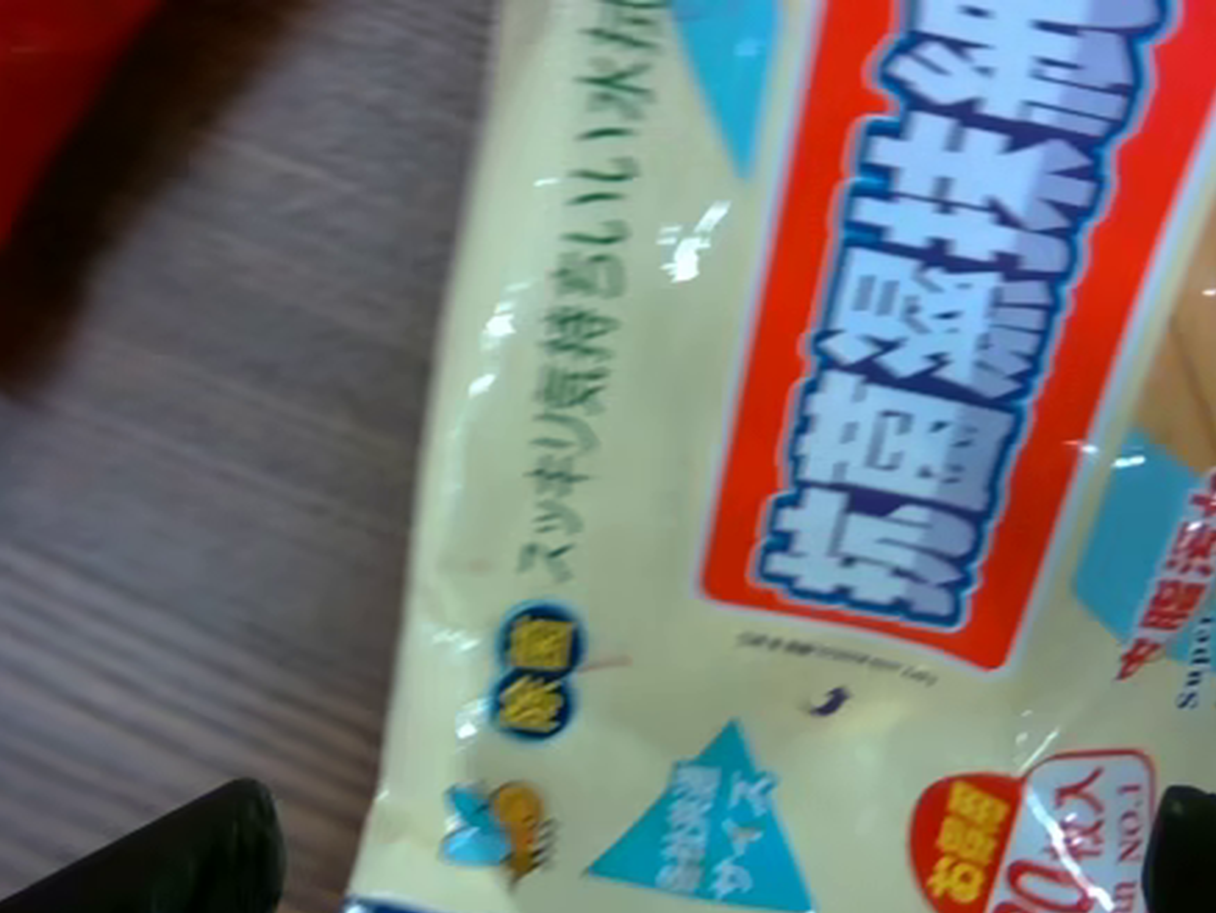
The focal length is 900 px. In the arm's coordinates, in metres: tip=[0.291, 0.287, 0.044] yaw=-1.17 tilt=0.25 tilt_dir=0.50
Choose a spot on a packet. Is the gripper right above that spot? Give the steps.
Packet: pixel (934, 267)
Where the gripper would land: (718, 708)
Offset right in the picture ≈ 0.025 m
Offset up in the picture ≈ 0.059 m
Picture right, in the arm's axes = (cos(yaw), sin(yaw)) = (cos(-1.17), sin(-1.17)) = (0.390, -0.921)
Picture up, in the arm's axes = (-sin(yaw), cos(yaw)) = (0.921, 0.390)
Move = offset right × picture right + offset up × picture up = 0.025 × (0.390, -0.921) + 0.059 × (0.921, 0.390) = (0.064, 0.000) m
New position = tip + move = (0.291, 0.287) + (0.064, 0.000) = (0.355, 0.287) m
Length of the move = √(0.064² + 0.000²) = 0.064 m
Lined up (within 0.02 m)? 0.064 ≥ 0.02, so no
